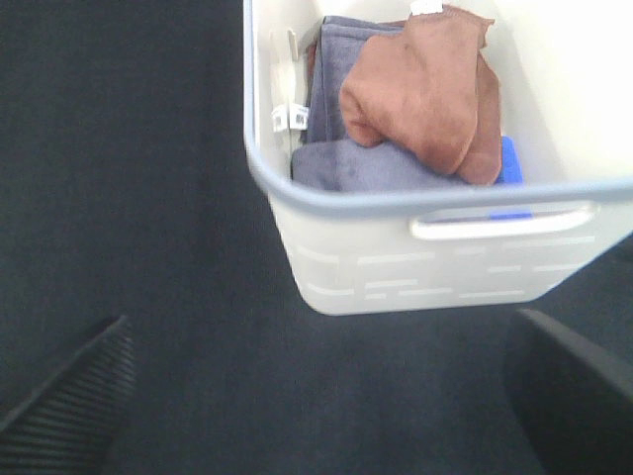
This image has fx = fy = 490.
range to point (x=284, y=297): 432 millimeters
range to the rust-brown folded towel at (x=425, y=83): 401 millimeters
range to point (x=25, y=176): 477 millimeters
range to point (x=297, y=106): 502 millimeters
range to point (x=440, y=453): 375 millimeters
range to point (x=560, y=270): 352 millimeters
